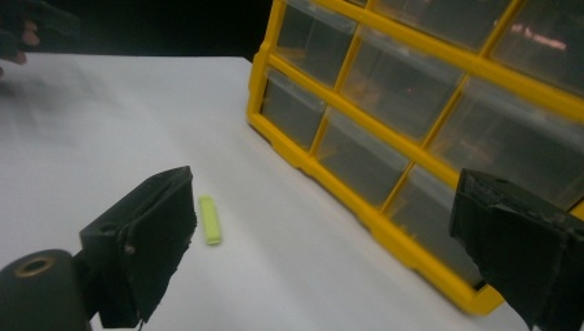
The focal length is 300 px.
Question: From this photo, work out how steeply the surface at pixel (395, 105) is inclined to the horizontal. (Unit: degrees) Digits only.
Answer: 89

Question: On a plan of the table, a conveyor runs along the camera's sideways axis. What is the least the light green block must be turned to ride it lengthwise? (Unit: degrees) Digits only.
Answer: 69

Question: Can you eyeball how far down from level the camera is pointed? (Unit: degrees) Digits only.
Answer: 35

